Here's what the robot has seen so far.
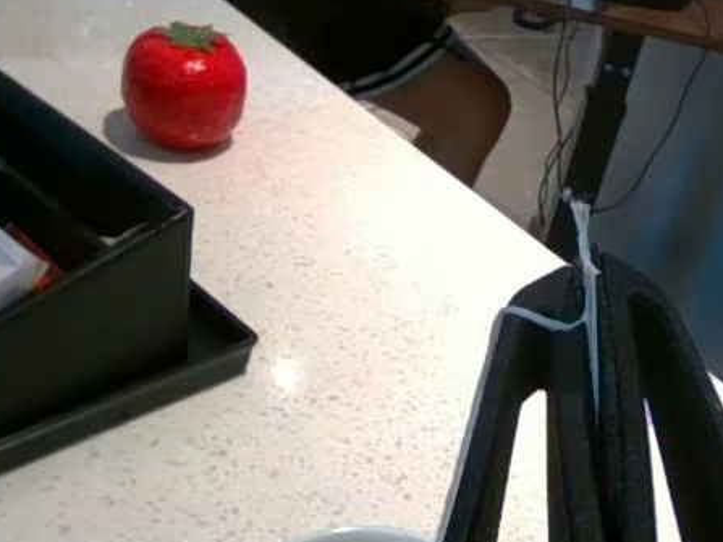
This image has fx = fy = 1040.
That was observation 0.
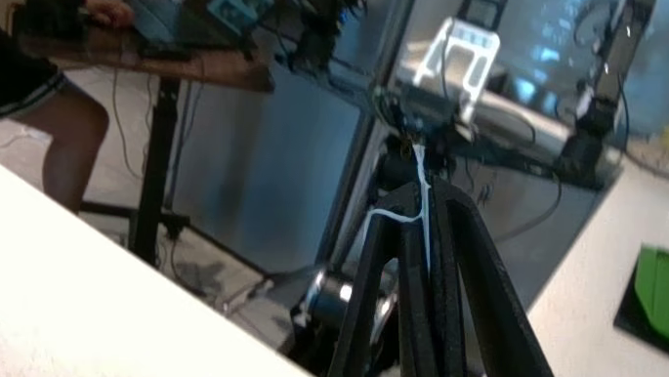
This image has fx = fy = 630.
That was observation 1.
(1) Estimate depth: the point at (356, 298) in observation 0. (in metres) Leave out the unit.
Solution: 0.580
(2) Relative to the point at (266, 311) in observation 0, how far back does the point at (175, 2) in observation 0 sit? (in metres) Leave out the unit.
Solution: 0.326
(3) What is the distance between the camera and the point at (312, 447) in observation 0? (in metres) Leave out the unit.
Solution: 0.478
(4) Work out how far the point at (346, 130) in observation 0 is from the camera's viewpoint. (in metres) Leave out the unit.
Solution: 0.742
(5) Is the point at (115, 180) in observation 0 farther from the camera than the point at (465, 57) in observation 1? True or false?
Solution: False.
